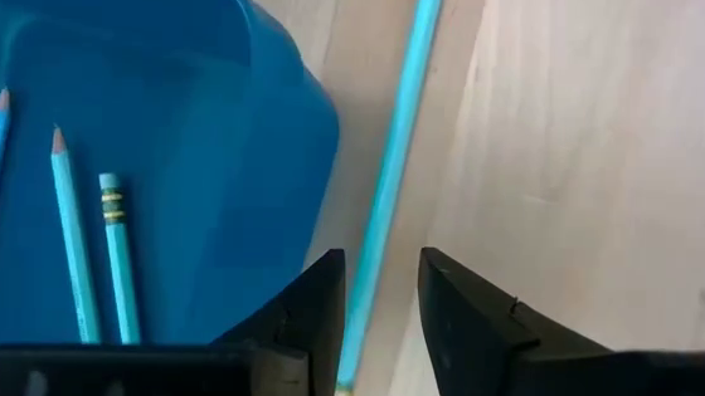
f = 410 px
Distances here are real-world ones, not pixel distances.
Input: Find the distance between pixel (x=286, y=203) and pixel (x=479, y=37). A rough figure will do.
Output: Around 76 millimetres.
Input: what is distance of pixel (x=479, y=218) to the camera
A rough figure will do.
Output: Around 124 millimetres.
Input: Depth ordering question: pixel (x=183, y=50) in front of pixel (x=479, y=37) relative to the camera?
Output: No.
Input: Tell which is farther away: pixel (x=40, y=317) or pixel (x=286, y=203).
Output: Pixel (x=40, y=317).
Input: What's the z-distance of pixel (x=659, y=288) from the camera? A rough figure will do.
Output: Around 110 millimetres.
